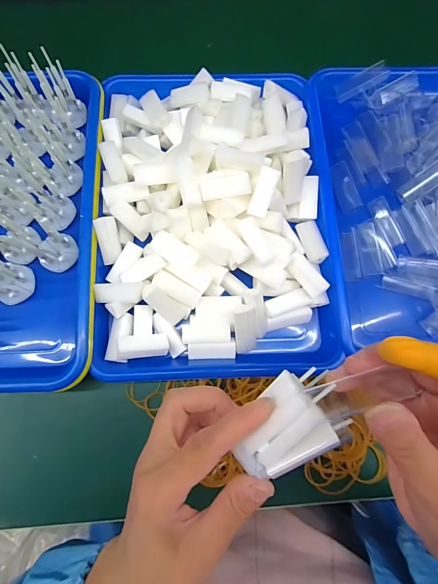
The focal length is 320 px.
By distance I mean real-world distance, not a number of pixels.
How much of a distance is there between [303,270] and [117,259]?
7.18 inches

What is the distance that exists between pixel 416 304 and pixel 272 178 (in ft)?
0.65

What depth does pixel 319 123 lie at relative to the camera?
0.35 m

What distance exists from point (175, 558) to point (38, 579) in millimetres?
127

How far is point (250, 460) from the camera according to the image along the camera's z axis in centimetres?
19.0

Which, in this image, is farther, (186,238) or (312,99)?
(312,99)

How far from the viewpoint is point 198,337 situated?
30.5 cm

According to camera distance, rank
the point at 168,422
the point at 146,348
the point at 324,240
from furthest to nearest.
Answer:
1. the point at 324,240
2. the point at 146,348
3. the point at 168,422

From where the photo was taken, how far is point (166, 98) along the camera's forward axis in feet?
1.15

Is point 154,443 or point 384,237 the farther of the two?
point 384,237

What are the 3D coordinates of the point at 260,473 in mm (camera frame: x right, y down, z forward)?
(23, 103, 190)

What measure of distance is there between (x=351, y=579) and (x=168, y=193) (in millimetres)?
331

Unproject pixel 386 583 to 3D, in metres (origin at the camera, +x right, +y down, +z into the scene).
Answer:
(0.117, 0.206, 0.244)

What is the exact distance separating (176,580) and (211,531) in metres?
0.03

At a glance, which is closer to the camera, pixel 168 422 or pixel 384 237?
pixel 168 422

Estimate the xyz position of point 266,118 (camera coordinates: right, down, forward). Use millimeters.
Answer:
(51, -192, 352)

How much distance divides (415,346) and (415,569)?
0.631 ft

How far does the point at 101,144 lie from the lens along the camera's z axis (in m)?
0.32

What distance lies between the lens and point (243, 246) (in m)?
0.30

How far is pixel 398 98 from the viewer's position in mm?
362

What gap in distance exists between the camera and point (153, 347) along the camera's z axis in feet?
0.98

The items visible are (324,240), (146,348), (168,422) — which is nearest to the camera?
(168,422)

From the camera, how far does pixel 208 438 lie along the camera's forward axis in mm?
181
